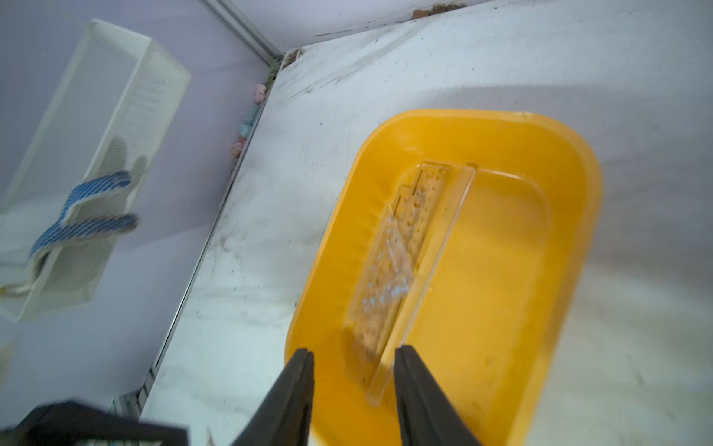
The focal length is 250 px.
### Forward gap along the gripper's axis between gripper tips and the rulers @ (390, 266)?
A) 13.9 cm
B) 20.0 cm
A

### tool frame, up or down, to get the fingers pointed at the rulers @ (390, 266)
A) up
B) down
B

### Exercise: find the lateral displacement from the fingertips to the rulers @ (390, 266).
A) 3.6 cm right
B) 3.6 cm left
A

